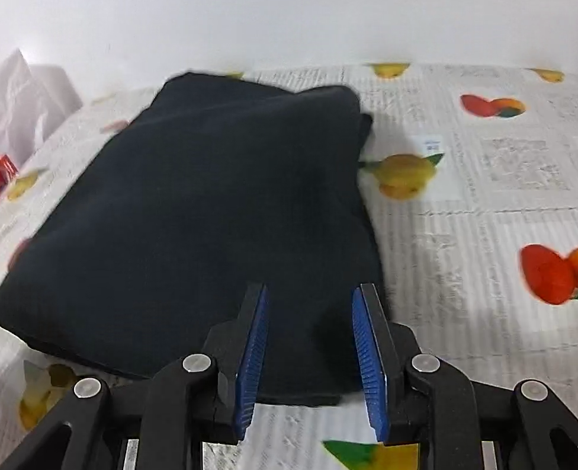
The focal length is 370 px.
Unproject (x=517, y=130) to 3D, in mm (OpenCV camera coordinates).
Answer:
(240, -106, 320)

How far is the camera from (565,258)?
0.690 feet

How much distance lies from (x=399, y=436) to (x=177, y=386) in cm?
4.5

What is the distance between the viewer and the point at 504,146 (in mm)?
305

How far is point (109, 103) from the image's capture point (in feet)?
1.827

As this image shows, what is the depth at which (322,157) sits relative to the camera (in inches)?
8.48

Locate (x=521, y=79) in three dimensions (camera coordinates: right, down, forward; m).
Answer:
(0.315, -0.205, 0.392)

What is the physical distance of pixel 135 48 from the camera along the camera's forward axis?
20.49 inches

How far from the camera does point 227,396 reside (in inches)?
2.69

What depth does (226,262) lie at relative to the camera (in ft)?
0.649

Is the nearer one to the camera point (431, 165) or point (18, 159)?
point (431, 165)

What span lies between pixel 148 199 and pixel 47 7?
0.574 meters

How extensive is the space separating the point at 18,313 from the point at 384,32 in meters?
0.528

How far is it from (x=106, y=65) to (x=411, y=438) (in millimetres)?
694

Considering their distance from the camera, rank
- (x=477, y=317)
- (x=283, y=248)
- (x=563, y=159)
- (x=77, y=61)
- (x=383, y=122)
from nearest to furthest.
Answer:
(x=283, y=248), (x=477, y=317), (x=563, y=159), (x=383, y=122), (x=77, y=61)

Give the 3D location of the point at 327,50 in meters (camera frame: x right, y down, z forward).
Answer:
(0.054, -0.265, 0.478)

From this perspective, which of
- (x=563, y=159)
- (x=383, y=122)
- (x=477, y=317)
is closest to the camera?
(x=477, y=317)

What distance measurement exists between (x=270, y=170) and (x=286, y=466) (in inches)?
6.63

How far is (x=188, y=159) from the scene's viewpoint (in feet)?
0.845

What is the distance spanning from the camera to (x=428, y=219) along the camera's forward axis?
10.42 inches

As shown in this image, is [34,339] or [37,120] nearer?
[34,339]

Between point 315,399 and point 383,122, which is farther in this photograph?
point 383,122

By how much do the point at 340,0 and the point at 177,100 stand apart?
260mm
